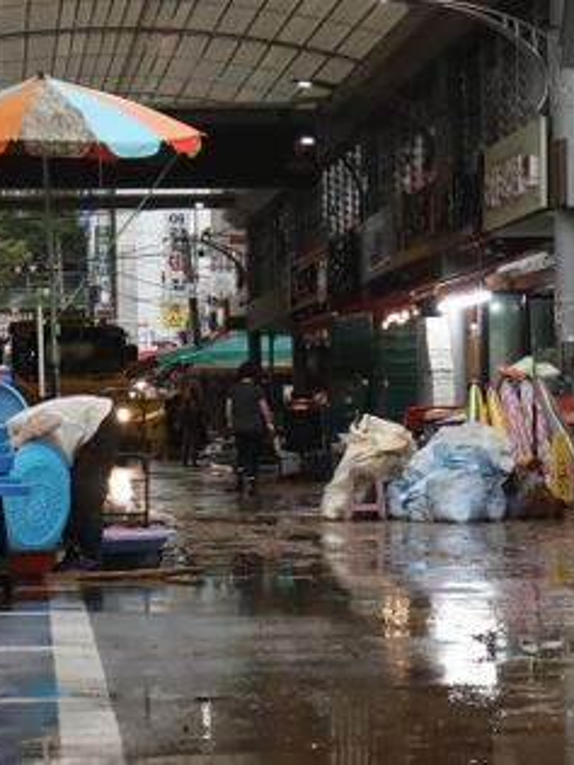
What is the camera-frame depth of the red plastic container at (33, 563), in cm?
1086.7
